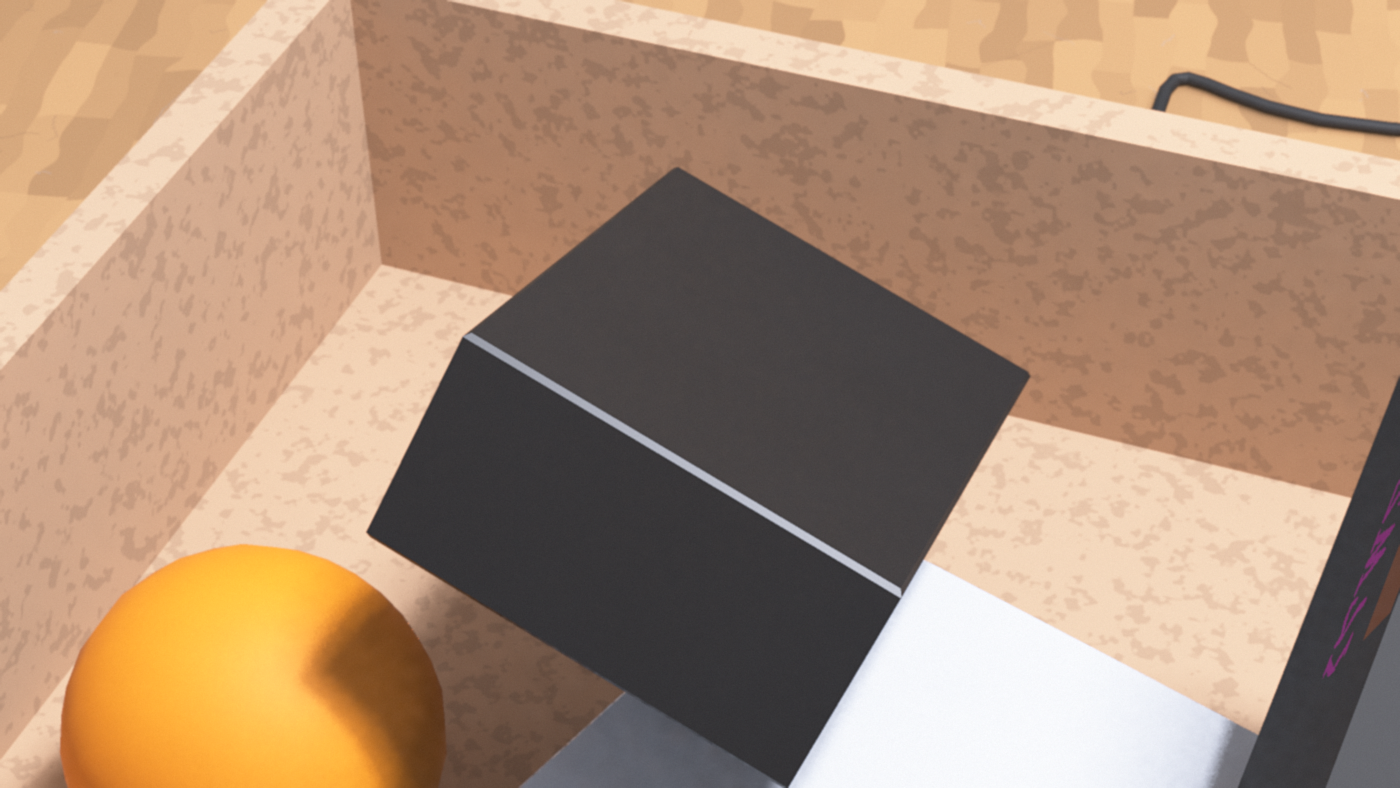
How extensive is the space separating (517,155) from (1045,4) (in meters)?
0.170

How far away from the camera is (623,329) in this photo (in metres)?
0.426

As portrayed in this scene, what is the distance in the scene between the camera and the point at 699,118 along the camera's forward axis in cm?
55.3

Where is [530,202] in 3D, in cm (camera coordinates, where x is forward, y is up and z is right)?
(58.4, 3.9, -3.5)

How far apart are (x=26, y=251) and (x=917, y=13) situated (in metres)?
0.218

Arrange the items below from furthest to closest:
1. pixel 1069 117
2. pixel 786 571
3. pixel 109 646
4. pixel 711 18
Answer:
pixel 711 18
pixel 1069 117
pixel 109 646
pixel 786 571

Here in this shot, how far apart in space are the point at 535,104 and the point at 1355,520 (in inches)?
8.59

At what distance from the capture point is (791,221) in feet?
1.841

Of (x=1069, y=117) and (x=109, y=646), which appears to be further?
(x=1069, y=117)

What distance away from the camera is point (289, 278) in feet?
1.876

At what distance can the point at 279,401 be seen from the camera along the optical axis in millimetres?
579

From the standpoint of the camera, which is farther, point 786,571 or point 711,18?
point 711,18

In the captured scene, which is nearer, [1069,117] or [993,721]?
[993,721]

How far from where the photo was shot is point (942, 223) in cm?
54.7

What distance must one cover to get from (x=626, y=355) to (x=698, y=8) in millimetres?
286

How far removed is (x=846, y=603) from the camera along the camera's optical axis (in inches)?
15.63

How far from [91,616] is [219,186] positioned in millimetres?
83

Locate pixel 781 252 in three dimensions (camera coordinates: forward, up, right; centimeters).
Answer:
(48.3, 2.4, 1.4)

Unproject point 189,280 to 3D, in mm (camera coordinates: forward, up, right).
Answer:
(532, 21, -95)

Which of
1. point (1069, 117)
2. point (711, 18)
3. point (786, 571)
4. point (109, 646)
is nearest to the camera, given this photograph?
point (786, 571)

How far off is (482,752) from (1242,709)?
0.136m

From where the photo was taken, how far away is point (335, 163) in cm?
57.9

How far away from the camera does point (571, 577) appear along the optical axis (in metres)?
0.408
